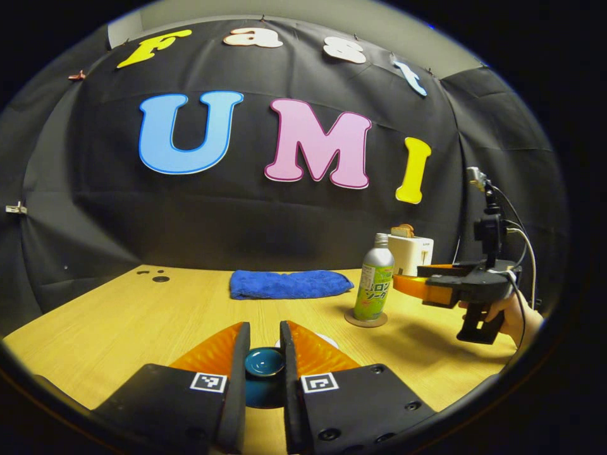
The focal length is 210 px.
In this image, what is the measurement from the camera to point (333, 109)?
605 mm

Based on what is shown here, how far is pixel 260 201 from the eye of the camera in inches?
23.76

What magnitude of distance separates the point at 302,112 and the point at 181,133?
15.48 inches

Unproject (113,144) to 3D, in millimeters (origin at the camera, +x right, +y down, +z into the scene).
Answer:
(-584, -321, 377)

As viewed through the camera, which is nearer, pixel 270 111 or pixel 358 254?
pixel 270 111

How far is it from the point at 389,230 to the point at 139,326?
2.788 ft

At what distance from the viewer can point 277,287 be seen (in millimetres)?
495

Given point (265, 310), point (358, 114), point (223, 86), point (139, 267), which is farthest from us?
point (358, 114)

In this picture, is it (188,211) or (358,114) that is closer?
(188,211)

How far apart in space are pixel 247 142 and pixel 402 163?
0.607m

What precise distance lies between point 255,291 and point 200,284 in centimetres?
18.1

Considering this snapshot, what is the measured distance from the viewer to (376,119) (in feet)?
2.187

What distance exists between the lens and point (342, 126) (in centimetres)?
62.2

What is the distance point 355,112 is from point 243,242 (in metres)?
0.677

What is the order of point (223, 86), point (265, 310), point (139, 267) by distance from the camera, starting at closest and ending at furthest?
point (265, 310)
point (223, 86)
point (139, 267)

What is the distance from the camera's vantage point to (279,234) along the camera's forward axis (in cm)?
64.8

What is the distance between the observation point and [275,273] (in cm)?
60.0

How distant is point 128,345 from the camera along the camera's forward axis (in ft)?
0.540

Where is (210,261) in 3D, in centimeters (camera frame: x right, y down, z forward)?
(-30.1, 12.7, 60.5)

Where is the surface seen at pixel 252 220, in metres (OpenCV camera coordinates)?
(-0.156, -0.026, 0.610)

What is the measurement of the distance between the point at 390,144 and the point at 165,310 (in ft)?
3.091

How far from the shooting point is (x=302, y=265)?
27.67 inches

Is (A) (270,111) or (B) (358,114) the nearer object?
(A) (270,111)
